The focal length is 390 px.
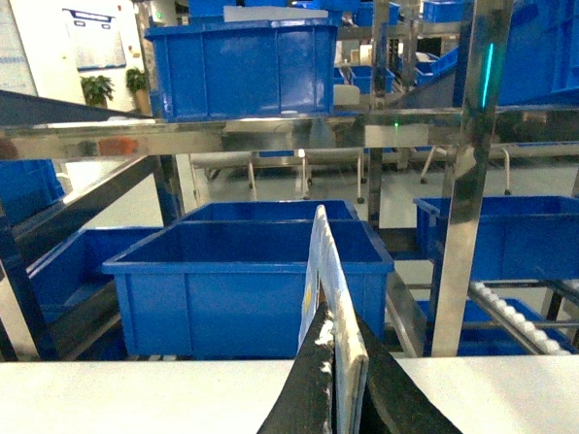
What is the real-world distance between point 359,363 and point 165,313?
2.065 feet

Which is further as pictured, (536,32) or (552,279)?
(552,279)

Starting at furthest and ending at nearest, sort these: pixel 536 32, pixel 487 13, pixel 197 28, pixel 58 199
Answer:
pixel 58 199 > pixel 197 28 > pixel 536 32 > pixel 487 13

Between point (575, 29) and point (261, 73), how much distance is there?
0.466 m

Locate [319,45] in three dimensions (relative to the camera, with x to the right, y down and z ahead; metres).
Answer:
(0.052, -0.305, 0.700)

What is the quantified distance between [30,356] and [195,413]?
0.318 meters

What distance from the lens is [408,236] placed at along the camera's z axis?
1302 mm

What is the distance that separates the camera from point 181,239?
96.6 cm

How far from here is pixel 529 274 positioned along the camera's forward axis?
96.9 centimetres

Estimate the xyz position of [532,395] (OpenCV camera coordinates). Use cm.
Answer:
(31.3, 23.1, 48.9)

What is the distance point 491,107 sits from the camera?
0.420 m

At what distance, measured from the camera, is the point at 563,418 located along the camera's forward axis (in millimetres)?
456

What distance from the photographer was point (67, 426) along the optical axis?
48.7cm

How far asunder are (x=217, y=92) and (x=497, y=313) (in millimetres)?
729

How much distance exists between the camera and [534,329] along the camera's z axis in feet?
2.316

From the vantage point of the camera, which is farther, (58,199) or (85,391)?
(58,199)

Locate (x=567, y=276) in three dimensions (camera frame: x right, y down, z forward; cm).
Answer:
(70.3, 15.0, 96.6)

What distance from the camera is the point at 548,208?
120.4cm

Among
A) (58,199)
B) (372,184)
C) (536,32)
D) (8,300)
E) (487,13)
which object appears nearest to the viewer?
(487,13)

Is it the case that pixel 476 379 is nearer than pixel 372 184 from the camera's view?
Yes

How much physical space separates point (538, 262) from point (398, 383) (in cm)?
107.9

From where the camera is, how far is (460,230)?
482mm

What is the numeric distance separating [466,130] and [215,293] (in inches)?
17.06
